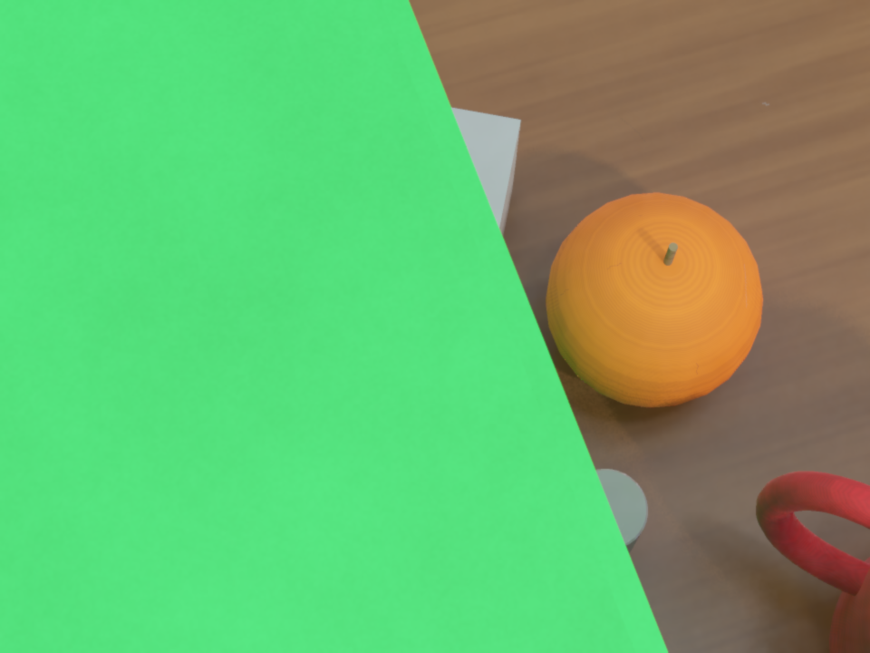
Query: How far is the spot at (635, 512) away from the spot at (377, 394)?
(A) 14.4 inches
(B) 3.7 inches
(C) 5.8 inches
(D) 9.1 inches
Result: D
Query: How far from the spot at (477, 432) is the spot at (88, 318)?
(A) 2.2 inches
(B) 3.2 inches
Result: A
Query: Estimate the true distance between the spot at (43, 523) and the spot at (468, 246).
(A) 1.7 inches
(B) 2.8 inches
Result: B
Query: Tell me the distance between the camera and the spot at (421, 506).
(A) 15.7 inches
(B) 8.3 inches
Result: B
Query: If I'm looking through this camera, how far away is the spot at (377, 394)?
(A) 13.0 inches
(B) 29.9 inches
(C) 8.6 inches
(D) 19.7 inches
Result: C
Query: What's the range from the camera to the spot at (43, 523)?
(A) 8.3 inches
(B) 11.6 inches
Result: A
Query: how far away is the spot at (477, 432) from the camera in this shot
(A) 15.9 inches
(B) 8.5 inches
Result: B
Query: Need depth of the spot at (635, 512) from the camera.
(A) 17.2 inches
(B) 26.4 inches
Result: A
